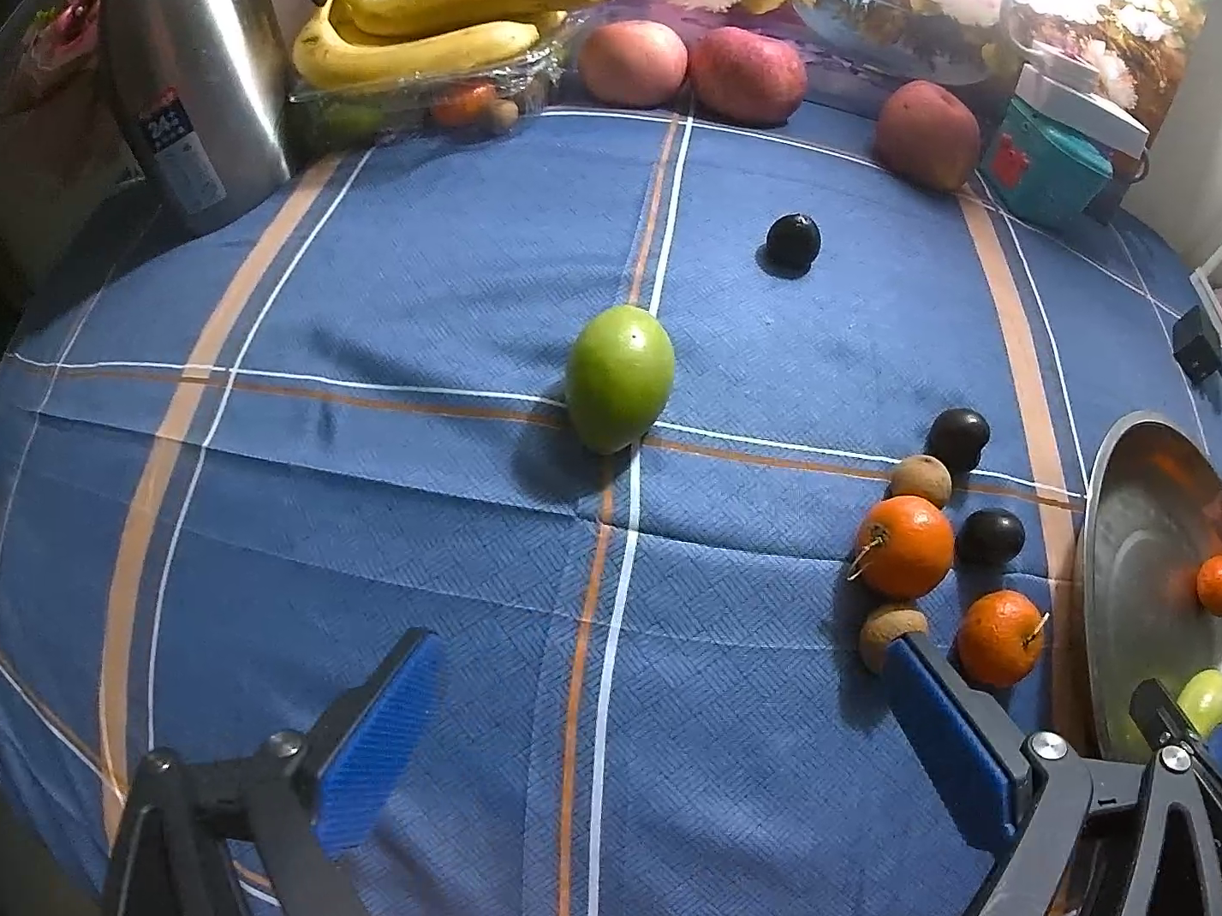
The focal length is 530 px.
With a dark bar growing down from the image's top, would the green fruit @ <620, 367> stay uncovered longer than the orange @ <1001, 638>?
no
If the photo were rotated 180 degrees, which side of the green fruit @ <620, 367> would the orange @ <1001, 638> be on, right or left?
left
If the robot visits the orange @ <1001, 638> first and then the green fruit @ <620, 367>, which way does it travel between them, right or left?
left
